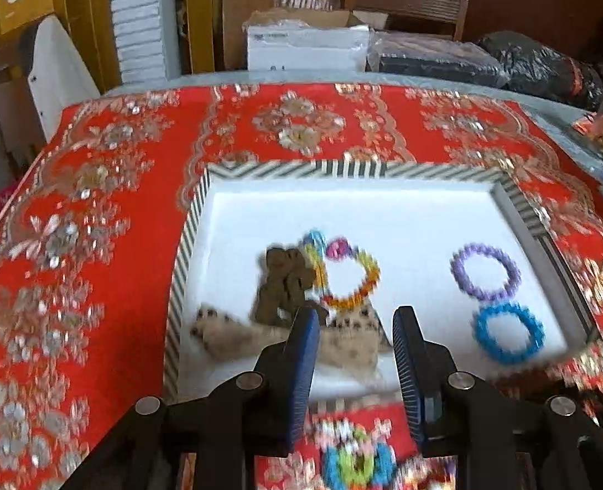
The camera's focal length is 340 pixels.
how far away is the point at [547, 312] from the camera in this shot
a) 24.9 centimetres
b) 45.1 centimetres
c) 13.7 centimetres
a
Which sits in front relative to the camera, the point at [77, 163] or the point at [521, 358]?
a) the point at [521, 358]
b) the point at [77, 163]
a
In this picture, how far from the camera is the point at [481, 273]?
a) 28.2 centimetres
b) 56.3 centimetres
a
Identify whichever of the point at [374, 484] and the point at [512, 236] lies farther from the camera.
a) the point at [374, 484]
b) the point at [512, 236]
b
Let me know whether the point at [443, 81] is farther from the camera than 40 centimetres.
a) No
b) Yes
b
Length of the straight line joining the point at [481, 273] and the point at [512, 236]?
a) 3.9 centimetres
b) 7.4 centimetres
b
